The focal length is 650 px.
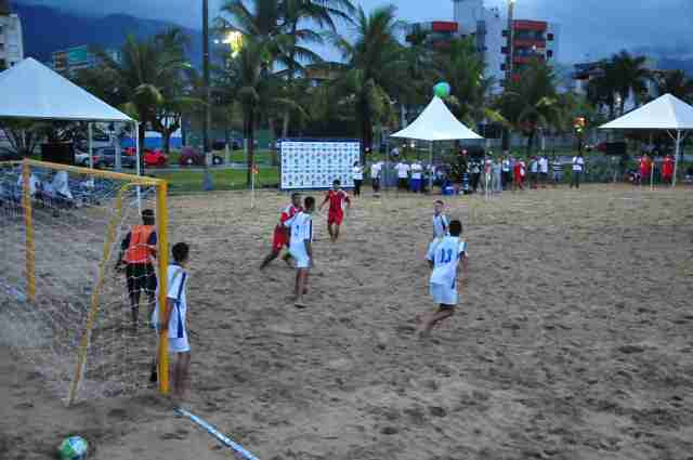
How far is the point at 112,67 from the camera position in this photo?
24422 millimetres

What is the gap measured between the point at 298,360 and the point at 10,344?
324cm

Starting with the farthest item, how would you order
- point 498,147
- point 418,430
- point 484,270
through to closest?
point 498,147, point 484,270, point 418,430

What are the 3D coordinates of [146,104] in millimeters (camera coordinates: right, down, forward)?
(-7329, -4608, 24000)

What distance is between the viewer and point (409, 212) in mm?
19250

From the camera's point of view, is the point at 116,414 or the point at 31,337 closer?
the point at 116,414

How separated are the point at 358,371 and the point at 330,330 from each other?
4.52 feet

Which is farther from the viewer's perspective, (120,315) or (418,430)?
(120,315)

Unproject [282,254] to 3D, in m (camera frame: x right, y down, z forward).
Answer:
(-1.24, 0.48, 12.55)

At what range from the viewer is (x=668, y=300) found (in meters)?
9.40

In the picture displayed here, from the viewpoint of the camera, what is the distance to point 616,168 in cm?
3253

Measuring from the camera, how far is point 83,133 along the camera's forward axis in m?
33.4

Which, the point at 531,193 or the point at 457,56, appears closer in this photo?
the point at 531,193

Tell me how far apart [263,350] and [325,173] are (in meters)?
18.4

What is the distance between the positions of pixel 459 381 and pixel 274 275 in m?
5.05

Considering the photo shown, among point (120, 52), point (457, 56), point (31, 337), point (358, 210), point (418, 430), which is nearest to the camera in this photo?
point (418, 430)

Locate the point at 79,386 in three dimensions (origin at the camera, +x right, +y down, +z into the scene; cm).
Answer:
(-237, 139, 581)

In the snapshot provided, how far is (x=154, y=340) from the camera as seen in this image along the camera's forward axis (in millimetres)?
7406

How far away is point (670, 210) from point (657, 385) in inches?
604

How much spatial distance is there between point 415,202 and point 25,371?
54.5ft

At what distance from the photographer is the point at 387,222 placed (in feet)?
56.2

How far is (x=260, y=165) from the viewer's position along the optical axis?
42062mm

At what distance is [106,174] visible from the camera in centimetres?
636
